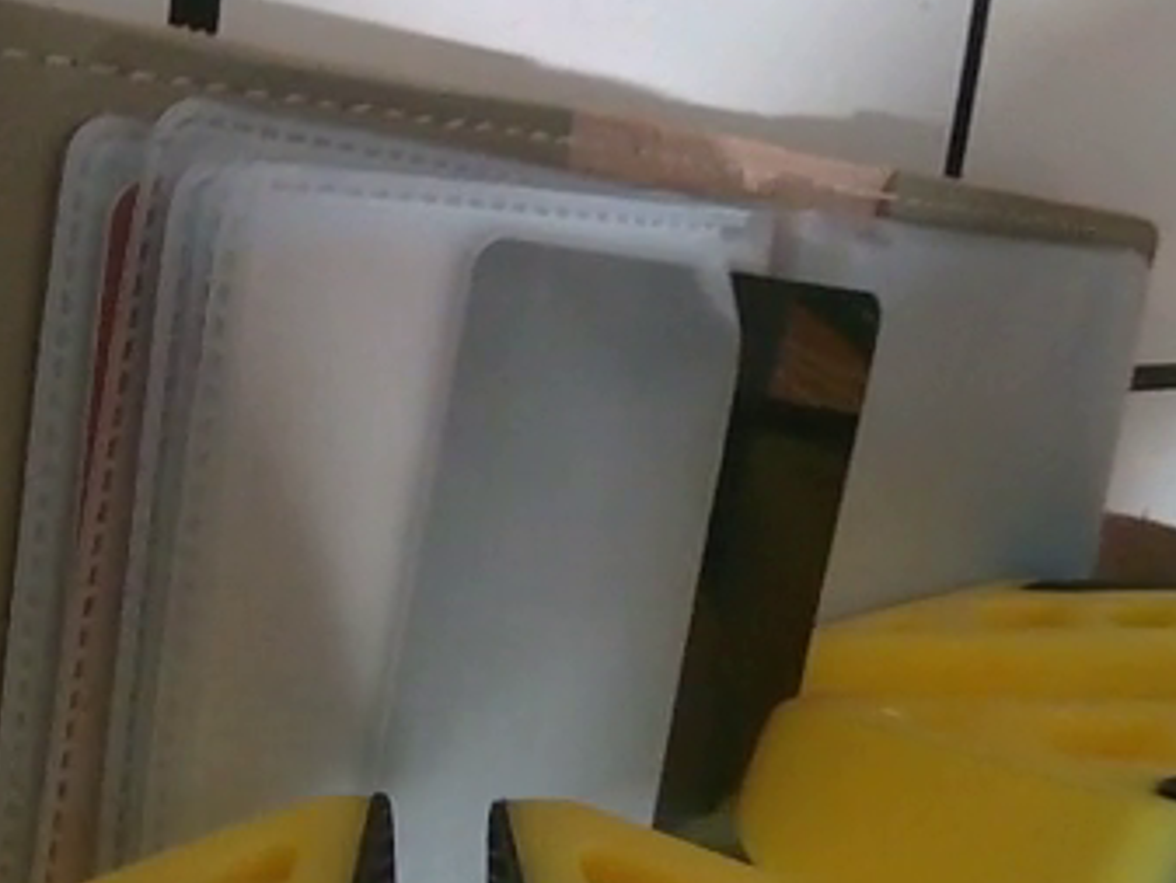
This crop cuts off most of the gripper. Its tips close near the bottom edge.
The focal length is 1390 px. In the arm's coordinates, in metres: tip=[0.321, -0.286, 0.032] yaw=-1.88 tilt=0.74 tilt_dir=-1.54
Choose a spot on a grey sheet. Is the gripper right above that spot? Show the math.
Grey sheet: at (588, 525)
Spot straight below the gripper: (357, 801)
Offset right in the picture ≈ 0.022 m
Offset up in the picture ≈ 0.017 m
Picture right, in the arm's axes = (cos(yaw), sin(yaw)) = (cos(-1.88), sin(-1.88)) = (-0.304, -0.953)
Picture up, in the arm's axes = (-sin(yaw), cos(yaw)) = (0.953, -0.304)
Move = offset right × picture right + offset up × picture up = 0.022 × (-0.304, -0.953) + 0.017 × (0.953, -0.304) = (0.010, -0.026) m
New position = tip + move = (0.321, -0.286) + (0.010, -0.026) = (0.331, -0.312) m
Distance to move = √(0.010² + (-0.026)²) = 0.028 m
Lined up (within 0.02 m)? 0.028 ≥ 0.02, so no
